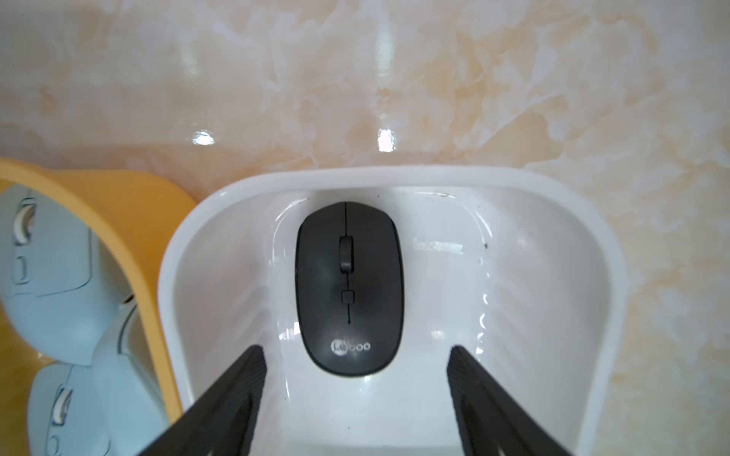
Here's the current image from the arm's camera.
alignment offset from the tool axis to the black mouse near (348, 287): Left by 5 mm, then up by 3 mm
lateral correction for the yellow bin near (119, 205): Left
delta to the white bin near (394, 176) (gripper frame): Right by 10 mm, then up by 66 mm, then forward by 8 mm
the yellow bin near (119, 205) offset above or below gripper aim (wrist camera): Up by 49 mm
gripper approach offset of the black mouse near (348, 287): 37 mm
forward reach from the jaw tips to the yellow bin near (119, 205): 25 mm
